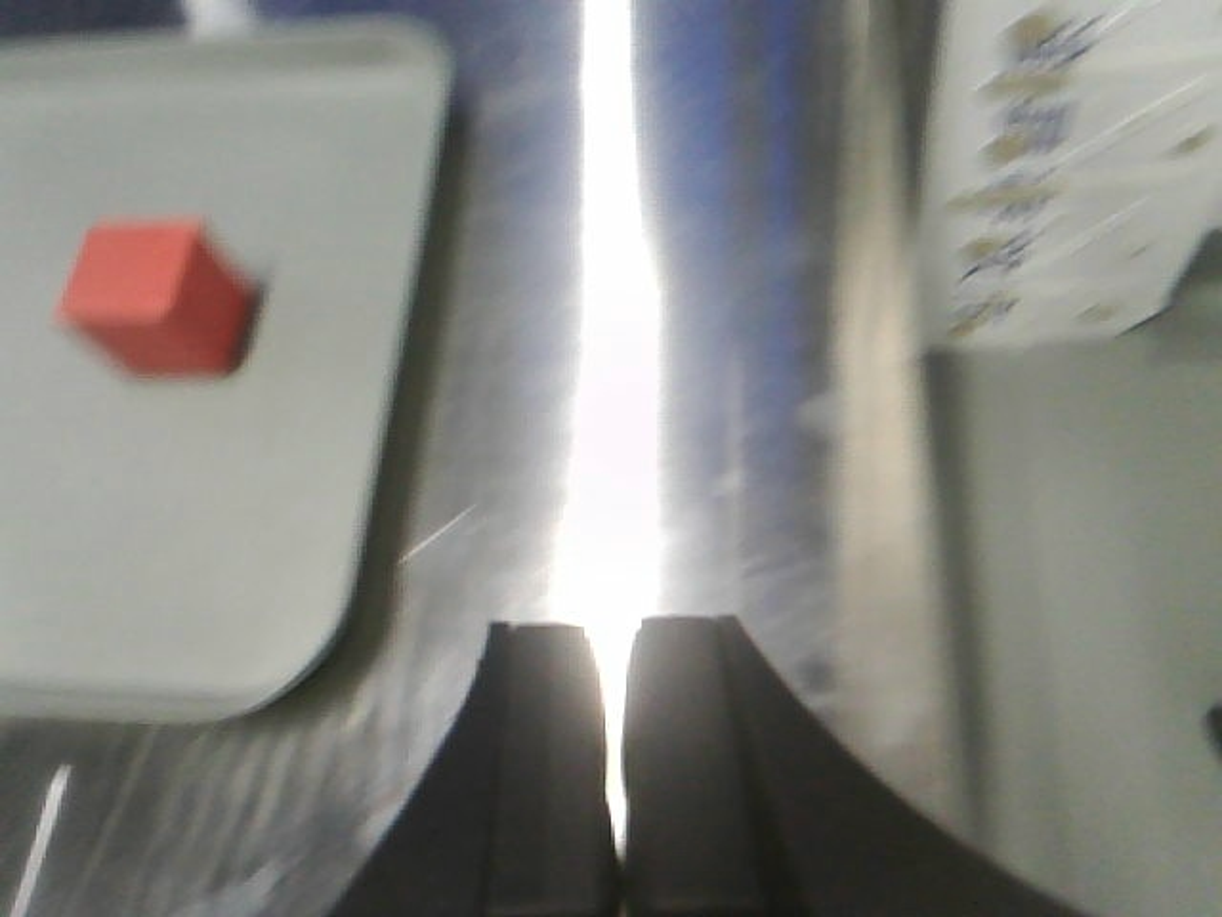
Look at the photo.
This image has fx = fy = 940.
the red block, width
Tell me briefly.
I'd say 2.3 inches.

i need the depth for the red block
Tell me briefly.
The red block sits about 10.9 inches away.

Estimate the distance between the camera and the white labelled box. Tell me briefly.
I'd say 34.5 inches.

